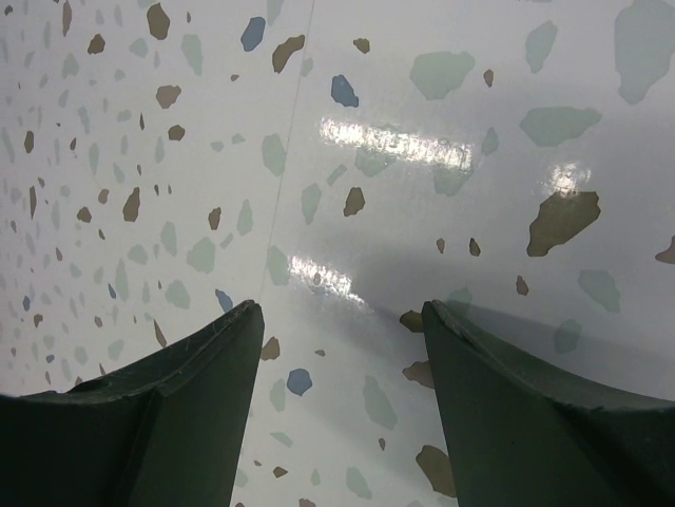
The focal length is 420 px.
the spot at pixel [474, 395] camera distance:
0.095 metres
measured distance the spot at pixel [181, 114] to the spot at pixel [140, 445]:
0.189 metres
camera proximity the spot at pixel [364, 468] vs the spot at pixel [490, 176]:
the spot at pixel [490, 176]
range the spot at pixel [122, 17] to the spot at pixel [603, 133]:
0.249 metres
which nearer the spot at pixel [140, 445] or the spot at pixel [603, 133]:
the spot at pixel [140, 445]
